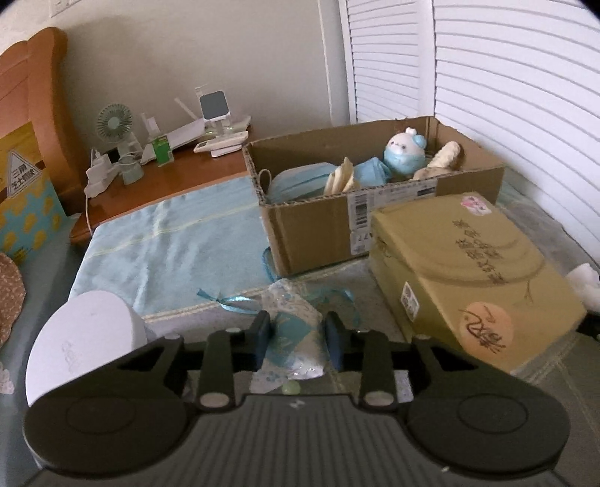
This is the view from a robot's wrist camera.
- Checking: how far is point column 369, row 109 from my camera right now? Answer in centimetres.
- 71.8 cm
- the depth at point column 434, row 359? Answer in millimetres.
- 74 mm
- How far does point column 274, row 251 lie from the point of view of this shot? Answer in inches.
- 8.0 in
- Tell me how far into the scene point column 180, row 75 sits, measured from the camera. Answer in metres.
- 0.660 m
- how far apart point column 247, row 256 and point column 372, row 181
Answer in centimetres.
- 13.3 cm
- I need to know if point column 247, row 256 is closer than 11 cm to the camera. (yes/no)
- no
